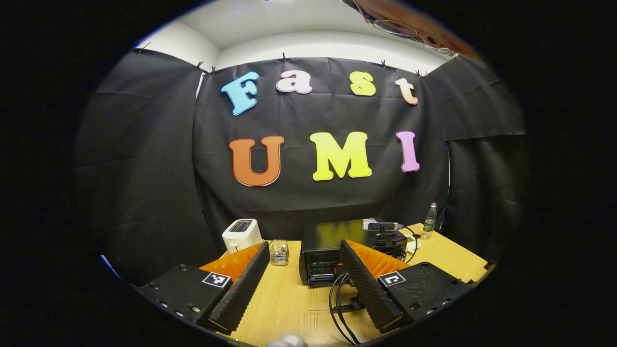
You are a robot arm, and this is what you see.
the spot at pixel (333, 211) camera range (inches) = 29.6
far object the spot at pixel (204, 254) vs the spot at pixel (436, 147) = spot at pixel (436, 147)
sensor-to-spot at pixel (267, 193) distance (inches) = 29.2
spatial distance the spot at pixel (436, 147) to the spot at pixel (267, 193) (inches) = 43.5
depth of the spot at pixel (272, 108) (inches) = 29.2
